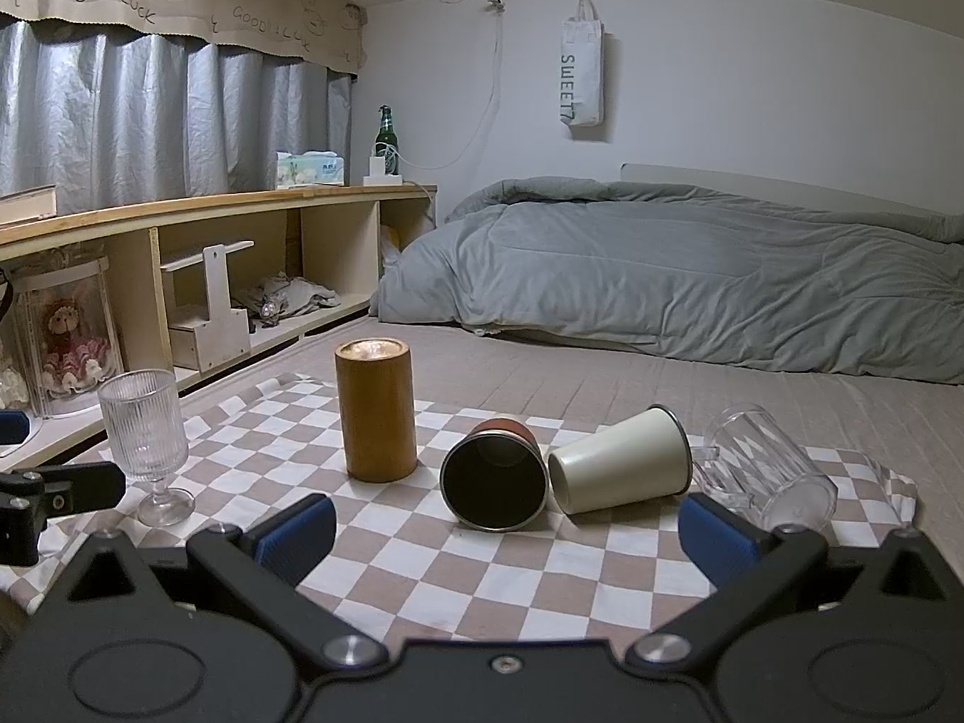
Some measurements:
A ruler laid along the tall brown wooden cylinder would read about 5.2 in.
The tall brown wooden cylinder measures 2.7 in across.
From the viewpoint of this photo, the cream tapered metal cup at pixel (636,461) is 16.7 in away.
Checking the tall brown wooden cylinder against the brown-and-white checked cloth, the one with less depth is the brown-and-white checked cloth.
